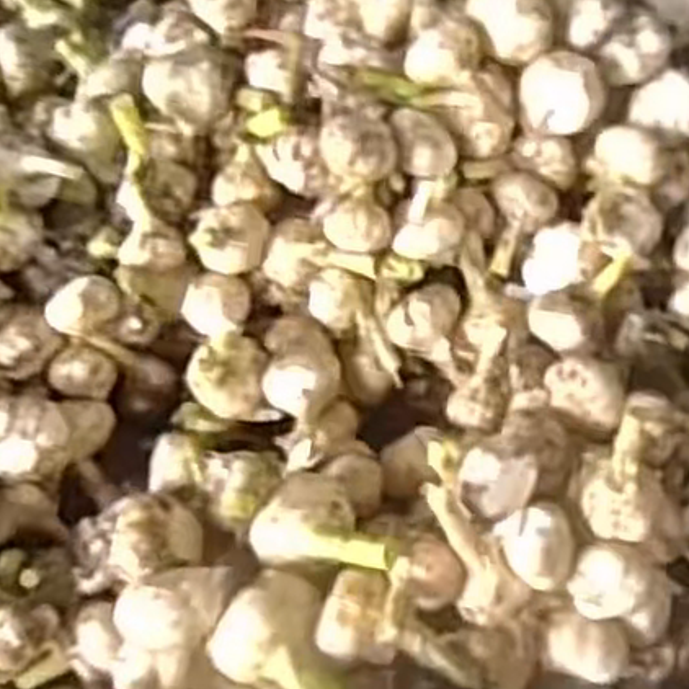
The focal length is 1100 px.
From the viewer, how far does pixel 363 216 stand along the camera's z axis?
0.742 m

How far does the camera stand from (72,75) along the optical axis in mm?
932

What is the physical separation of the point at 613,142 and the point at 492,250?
117mm

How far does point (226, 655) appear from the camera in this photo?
2.225 ft

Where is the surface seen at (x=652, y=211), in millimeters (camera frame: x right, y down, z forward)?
(218, -94, 754)

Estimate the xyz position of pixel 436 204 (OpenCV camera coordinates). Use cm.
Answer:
(6.3, -9.5, 74.2)

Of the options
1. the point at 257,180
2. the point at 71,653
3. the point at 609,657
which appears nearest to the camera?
the point at 609,657

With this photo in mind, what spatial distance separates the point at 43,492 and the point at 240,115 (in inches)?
11.82

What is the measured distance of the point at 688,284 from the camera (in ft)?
2.508

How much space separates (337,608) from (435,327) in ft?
0.705

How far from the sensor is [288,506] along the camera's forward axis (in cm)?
69.6

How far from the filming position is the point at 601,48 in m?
0.766

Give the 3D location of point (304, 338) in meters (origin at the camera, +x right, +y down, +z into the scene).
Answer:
(-0.027, -0.005, 0.818)

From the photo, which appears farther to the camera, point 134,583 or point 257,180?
point 257,180

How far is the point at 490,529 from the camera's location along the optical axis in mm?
662

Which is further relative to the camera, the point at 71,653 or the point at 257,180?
the point at 257,180

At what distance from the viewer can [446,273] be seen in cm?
80.3

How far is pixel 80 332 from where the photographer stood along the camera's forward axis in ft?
2.622

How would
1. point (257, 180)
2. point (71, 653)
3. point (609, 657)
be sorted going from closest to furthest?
1. point (609, 657)
2. point (71, 653)
3. point (257, 180)

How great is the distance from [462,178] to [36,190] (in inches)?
12.03

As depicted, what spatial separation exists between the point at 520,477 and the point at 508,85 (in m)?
0.288

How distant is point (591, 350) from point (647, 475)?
10.6 cm

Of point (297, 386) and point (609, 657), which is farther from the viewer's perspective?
point (297, 386)
